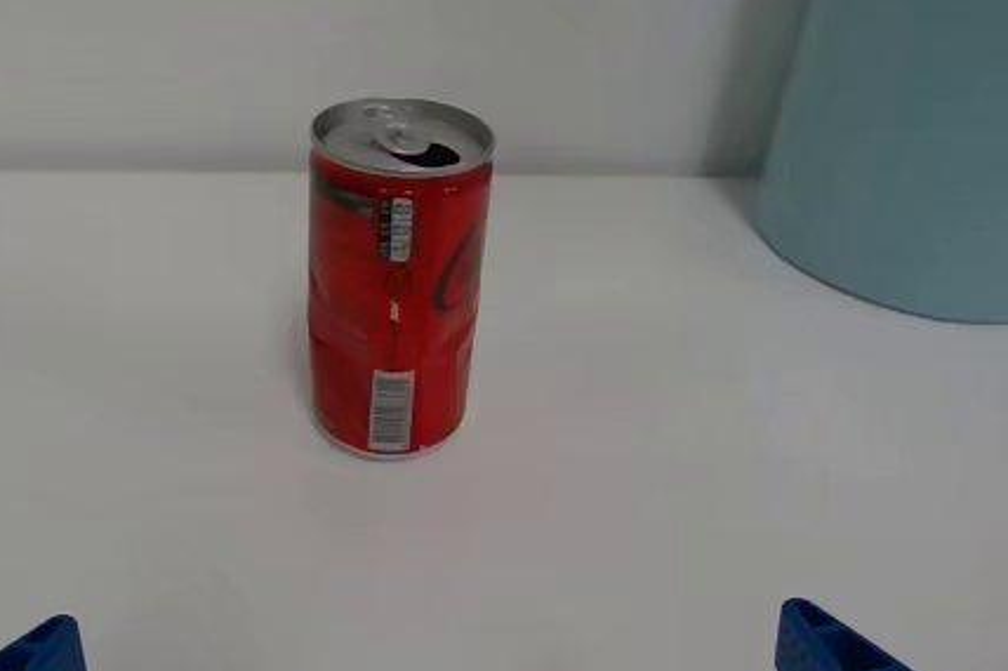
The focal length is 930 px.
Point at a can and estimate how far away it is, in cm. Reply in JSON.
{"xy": [396, 215], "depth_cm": 24.7}
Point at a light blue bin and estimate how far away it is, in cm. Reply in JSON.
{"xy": [891, 142], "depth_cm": 37.5}
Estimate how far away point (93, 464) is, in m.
0.287
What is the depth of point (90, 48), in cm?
43.9
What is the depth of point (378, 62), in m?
0.457
